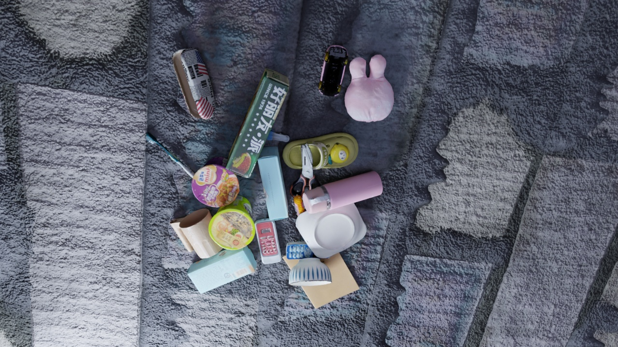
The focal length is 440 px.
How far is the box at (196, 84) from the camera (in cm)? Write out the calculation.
Opposite edges: (183, 48), (207, 119)
Actual size across the line of sight ≈ 16.9 cm
Apparent size = √((207 − 183)² + (119 − 48)²) = 75 px
Depth = focal length × actual size / apparent size = 440 × 16.9 / 75 = 99.1 cm
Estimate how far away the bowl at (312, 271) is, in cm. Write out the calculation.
Opposite edges: (288, 276), (331, 274)
Actual size across the line of sight ≈ 11.6 cm
Apparent size = √((331 − 288)² + (276 − 274)²) = 43 px
Depth = focal length × actual size / apparent size = 440 × 11.6 / 43 = 118.7 cm
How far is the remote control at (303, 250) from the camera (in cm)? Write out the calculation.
Opposite edges: (286, 258), (317, 255)
Actual size across the line of sight ≈ 8.4 cm
Apparent size = √((317 − 286)² + (258 − 255)²) = 31 px
Depth = focal length × actual size / apparent size = 440 × 8.4 / 31 = 119.2 cm
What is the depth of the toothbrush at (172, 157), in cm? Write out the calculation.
Opposite edges: (145, 134), (193, 174)
Actual size across the line of sight ≈ 15.7 cm
Apparent size = √((193 − 145)² + (174 − 134)²) = 62 px
Depth = focal length × actual size / apparent size = 440 × 15.7 / 62 = 111.4 cm
